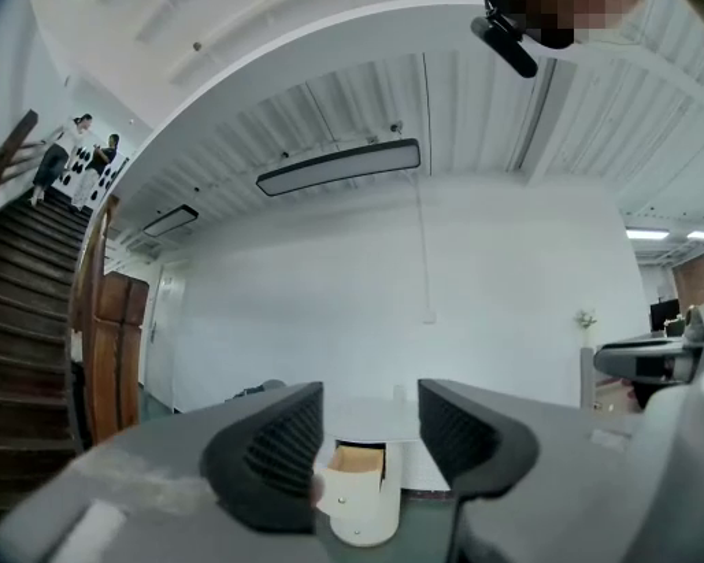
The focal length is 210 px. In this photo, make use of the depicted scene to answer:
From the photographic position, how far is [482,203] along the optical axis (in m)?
1.424

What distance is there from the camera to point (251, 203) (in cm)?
215.6

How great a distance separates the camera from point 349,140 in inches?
53.70

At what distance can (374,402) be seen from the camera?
1.254m

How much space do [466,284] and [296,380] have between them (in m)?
1.477

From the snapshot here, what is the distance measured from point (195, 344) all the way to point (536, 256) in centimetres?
339.3

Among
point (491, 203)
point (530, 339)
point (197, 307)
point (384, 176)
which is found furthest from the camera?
point (197, 307)

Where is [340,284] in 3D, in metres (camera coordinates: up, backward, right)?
(-0.022, -1.637, -0.093)

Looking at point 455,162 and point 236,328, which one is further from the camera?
point 236,328

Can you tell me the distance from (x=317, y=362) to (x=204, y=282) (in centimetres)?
177.8

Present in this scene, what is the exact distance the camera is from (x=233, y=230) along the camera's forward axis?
2.303m

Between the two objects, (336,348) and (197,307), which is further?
(197,307)

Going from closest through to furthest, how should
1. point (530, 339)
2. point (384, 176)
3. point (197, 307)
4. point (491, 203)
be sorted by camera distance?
point (530, 339) → point (491, 203) → point (384, 176) → point (197, 307)

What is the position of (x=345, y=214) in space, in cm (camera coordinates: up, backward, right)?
(60.8, -181.0, -5.9)

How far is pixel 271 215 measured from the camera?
2.135m

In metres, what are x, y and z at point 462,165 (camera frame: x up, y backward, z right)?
(0.991, -1.466, 0.926)

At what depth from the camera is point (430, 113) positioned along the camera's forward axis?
42.35 inches

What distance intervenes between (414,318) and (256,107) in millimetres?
1818

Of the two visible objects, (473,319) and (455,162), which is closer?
(473,319)

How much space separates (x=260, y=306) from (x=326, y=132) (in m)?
1.566

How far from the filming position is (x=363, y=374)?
4.566 ft

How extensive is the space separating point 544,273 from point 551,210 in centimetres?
58.4

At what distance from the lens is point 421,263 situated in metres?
1.471
